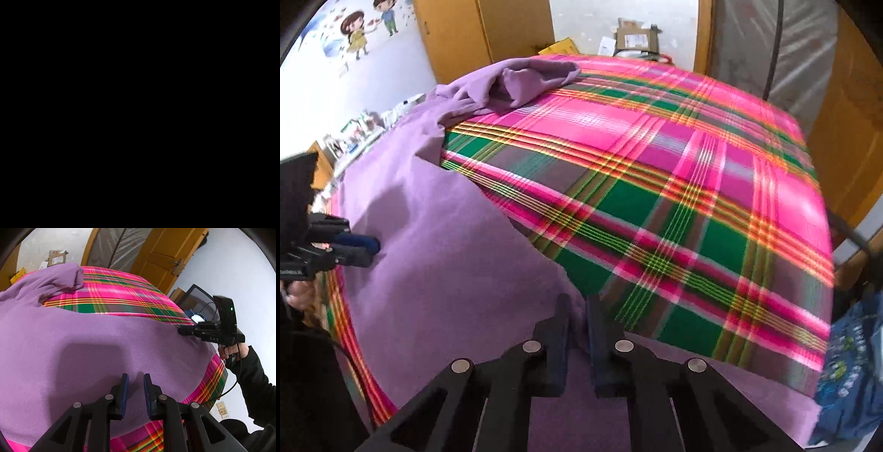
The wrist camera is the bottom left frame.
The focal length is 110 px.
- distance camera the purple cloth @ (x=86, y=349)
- That's 0.128m.
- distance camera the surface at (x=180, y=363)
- That's 0.189m.
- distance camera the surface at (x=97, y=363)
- That's 0.124m.
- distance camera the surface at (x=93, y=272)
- That's 0.353m.
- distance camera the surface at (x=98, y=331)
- That's 0.152m.
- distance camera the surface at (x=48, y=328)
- That's 0.111m.
